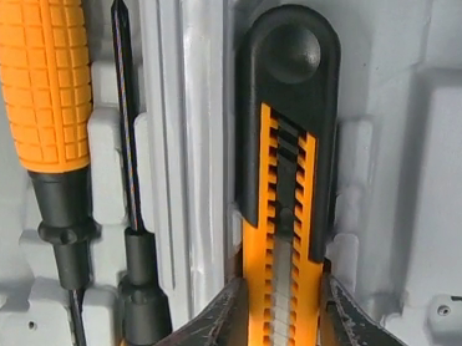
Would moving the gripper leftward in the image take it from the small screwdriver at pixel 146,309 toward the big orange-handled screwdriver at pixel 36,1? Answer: Yes.
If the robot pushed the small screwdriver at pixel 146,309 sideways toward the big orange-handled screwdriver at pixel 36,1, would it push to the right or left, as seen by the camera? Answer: Left.
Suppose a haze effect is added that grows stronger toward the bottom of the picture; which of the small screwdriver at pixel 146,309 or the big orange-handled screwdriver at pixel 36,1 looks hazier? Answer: The small screwdriver.
